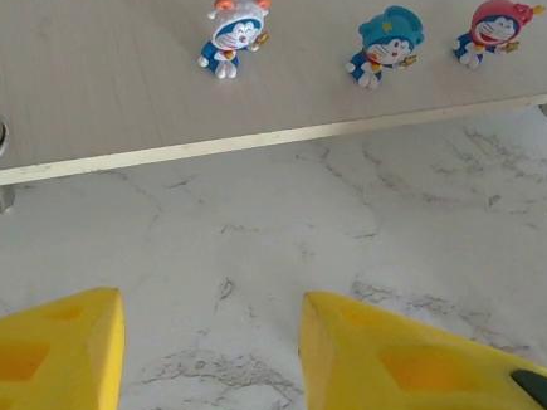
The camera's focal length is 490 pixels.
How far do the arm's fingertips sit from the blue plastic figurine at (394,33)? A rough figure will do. 22 cm.
